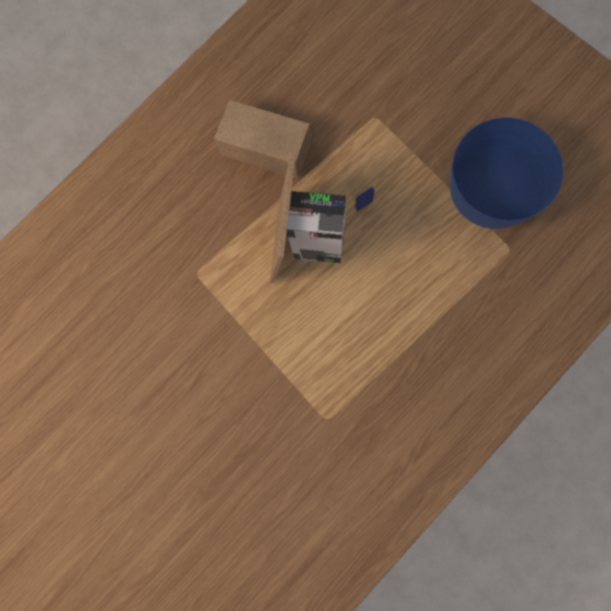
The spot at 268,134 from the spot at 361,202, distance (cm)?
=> Around 19.3 cm.
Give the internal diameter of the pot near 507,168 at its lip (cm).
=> Around 17.3 cm.
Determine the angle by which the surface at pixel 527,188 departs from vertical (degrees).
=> Around 90 degrees.
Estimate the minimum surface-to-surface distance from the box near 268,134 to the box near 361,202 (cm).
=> Around 11.5 cm.
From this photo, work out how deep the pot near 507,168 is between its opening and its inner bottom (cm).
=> Around 7.7 cm.
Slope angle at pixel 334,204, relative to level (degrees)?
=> Around 0 degrees.
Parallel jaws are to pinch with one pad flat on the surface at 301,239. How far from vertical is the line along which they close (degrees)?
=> Around 90 degrees.
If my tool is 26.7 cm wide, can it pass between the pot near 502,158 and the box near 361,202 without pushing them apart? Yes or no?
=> No.
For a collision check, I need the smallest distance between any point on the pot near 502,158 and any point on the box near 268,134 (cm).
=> Around 24.4 cm.
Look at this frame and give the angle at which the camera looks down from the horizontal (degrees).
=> Around 80 degrees.
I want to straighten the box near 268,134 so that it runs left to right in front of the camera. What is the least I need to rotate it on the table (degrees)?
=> Around 19 degrees.
